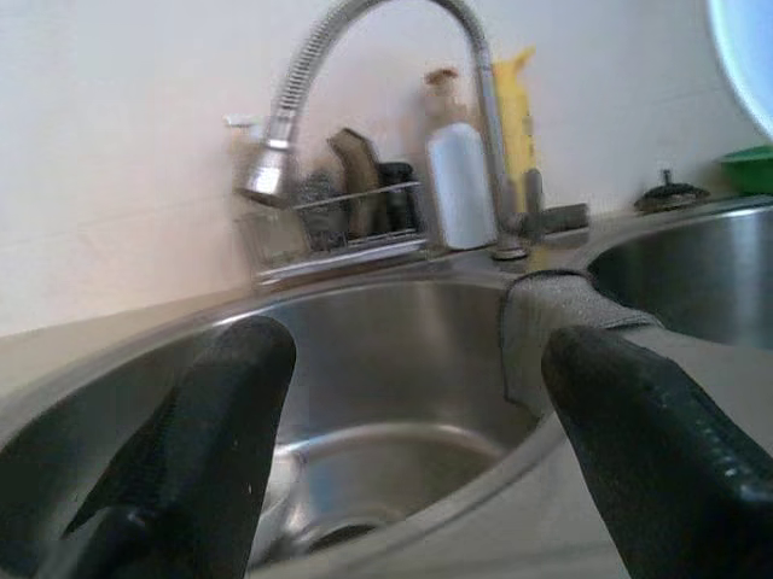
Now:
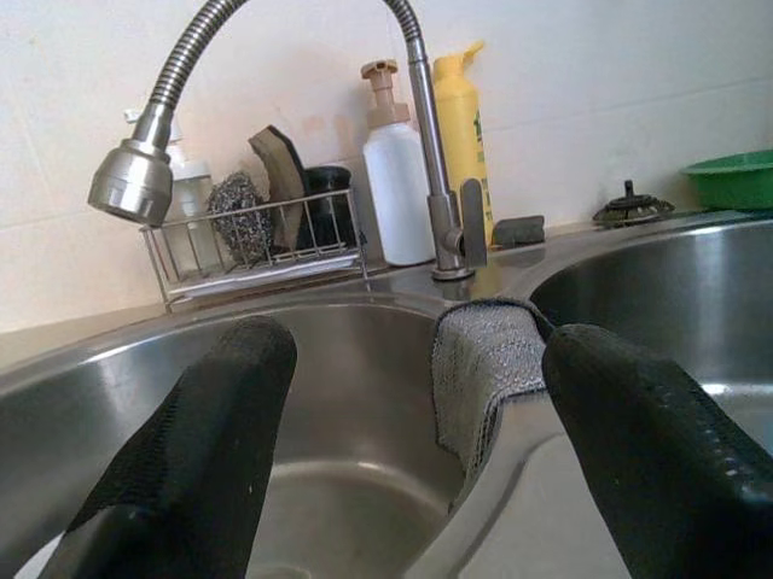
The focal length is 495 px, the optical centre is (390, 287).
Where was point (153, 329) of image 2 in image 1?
[249, 306]
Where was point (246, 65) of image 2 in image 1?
[322, 75]
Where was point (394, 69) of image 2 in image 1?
[455, 75]
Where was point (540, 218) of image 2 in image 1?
[584, 206]
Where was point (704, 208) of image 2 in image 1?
[737, 193]
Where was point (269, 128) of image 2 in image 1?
[346, 129]
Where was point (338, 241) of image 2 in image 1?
[407, 228]
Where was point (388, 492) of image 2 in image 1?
[455, 447]
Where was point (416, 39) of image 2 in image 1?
[484, 50]
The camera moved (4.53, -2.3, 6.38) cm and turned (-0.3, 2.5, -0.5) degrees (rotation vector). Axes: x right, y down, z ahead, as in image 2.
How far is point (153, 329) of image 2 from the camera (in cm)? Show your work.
Same point in image 1: (249, 306)
Lens distortion: small
Corrected for the turn = (249, 306) rotated by (0.3, -2.5, 0.5) degrees = (225, 302)
Disparity in x = 225 - 153 = 72 px
Pixels from centre = 225 - 390 = -165 px
Depth = (focal length · move right - pixels from centre · move ahead) / disparity = (495 · 4.53 - (-165) · 6.38) / 72 = (2242.35 - (-1052.7)) / 72 = 3295.05 / 72 = 45.8 cm
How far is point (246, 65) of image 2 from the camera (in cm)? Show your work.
Same point in image 1: (322, 75)
Lens distortion: small
Corrected for the turn = (322, 75) rotated by (0.3, -2.5, 0.5) degrees = (302, 70)
Disparity in x = 302 - 246 = 56 px
Pixels from centre = 302 - 390 = -88 px
Depth = (focal length · move right - pixels from centre · move ahead) / disparity = (495 · 4.53 - (-88) · 6.38) / 56 = (2242.35 - (-561.44)) / 56 = 2803.79 / 56 = 50.1 cm
